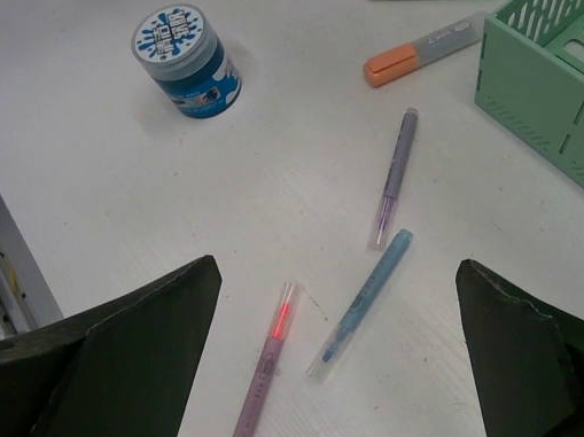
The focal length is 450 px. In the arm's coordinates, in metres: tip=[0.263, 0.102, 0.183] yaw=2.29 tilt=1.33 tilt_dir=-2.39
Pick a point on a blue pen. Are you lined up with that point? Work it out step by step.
Blue pen: at (361, 303)
Going straight down, the gripper lands at: (379, 351)
Error right in the picture ≈ -0.011 m
Error up in the picture ≈ 0.030 m
Picture right, in the arm's axes = (cos(yaw), sin(yaw)) = (cos(2.29), sin(2.29)) = (-0.659, 0.752)
Picture up, in the arm's axes = (-sin(yaw), cos(yaw)) = (-0.752, -0.659)
Move = error right × picture right + error up × picture up = -0.011 × (-0.659, 0.752) + 0.030 × (-0.752, -0.659) = (-0.015, -0.028) m
New position = tip + move = (0.263, 0.102) + (-0.015, -0.028) = (0.248, 0.074) m
Length of the move = √((-0.015)² + (-0.028)²) = 0.032 m
Lined up (within 0.02 m)? 0.032 ≥ 0.02, so no
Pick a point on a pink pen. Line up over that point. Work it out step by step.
Pink pen: at (262, 372)
Going straight down, the gripper lands at: (379, 351)
Error right in the picture ≈ -0.078 m
Error up in the picture ≈ -0.013 m
Picture right, in the arm's axes = (cos(yaw), sin(yaw)) = (cos(2.29), sin(2.29)) = (-0.659, 0.752)
Picture up, in the arm's axes = (-sin(yaw), cos(yaw)) = (-0.752, -0.659)
Move = error right × picture right + error up × picture up = -0.078 × (-0.659, 0.752) + (-0.013) × (-0.752, -0.659) = (0.061, -0.050) m
New position = tip + move = (0.263, 0.102) + (0.061, -0.050) = (0.324, 0.052) m
Length of the move = √(0.061² + (-0.050)²) = 0.079 m
Already lined up (within 0.02 m)? 0.079 ≥ 0.02, so no
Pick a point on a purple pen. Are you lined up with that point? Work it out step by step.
Purple pen: at (394, 177)
Going straight down, the gripper lands at: (379, 351)
Error right in the picture ≈ 0.014 m
Error up in the picture ≈ 0.127 m
Picture right, in the arm's axes = (cos(yaw), sin(yaw)) = (cos(2.29), sin(2.29)) = (-0.659, 0.752)
Picture up, in the arm's axes = (-sin(yaw), cos(yaw)) = (-0.752, -0.659)
Move = error right × picture right + error up × picture up = 0.014 × (-0.659, 0.752) + 0.127 × (-0.752, -0.659) = (-0.105, -0.073) m
New position = tip + move = (0.263, 0.102) + (-0.105, -0.073) = (0.158, 0.029) m
Length of the move = √((-0.105)² + (-0.073)²) = 0.128 m
Lined up (within 0.02 m)? 0.128 ≥ 0.02, so no
